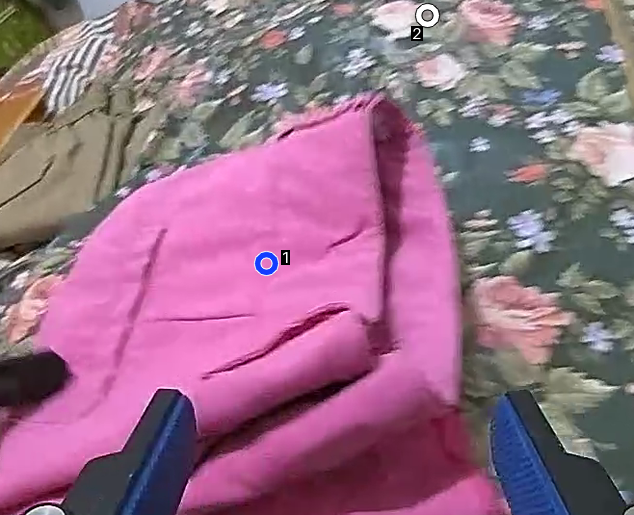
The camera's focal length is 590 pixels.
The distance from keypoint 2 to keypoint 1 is 30.3 centimeters.
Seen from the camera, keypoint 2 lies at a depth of 43.2 centimeters.
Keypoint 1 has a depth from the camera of 22.2 centimeters.
